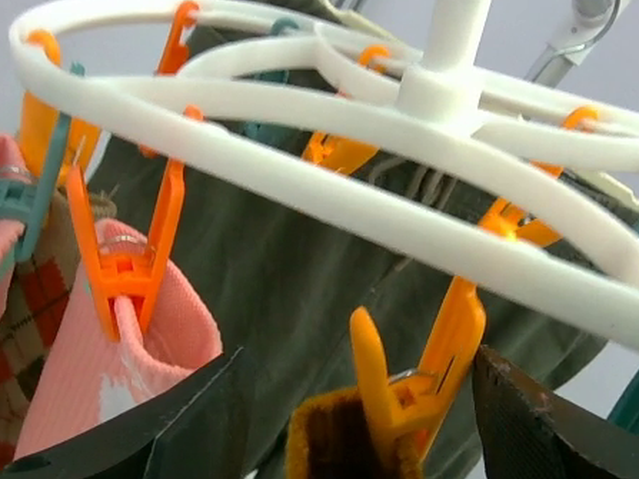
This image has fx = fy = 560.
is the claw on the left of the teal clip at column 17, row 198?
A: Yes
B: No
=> B: No
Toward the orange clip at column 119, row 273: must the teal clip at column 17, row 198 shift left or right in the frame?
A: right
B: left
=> A: right
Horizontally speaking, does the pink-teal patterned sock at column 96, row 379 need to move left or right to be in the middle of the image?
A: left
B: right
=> B: right
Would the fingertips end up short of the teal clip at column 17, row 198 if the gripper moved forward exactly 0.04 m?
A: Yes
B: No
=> A: Yes
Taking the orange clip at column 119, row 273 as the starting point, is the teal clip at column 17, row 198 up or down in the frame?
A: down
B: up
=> B: up
